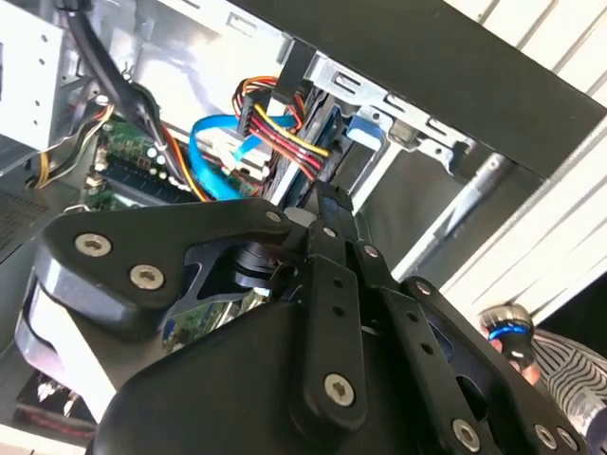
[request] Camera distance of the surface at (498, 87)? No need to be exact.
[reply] 15 cm
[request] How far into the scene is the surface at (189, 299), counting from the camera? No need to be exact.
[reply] 10 cm
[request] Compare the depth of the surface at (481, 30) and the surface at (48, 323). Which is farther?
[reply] The surface at (481, 30)
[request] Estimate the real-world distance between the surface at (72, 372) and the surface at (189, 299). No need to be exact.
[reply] 3 cm
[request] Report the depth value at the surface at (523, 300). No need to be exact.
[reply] 45 cm
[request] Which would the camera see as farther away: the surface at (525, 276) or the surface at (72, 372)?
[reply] The surface at (525, 276)
